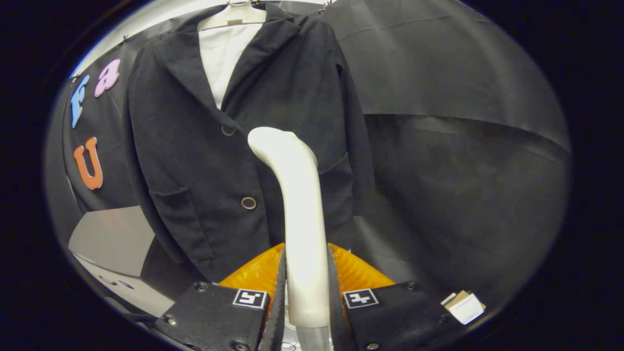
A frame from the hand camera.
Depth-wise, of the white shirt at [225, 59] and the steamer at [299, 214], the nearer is the steamer.
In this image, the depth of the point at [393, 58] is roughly 14 inches.
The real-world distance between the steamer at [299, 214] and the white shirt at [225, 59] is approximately 10 inches.
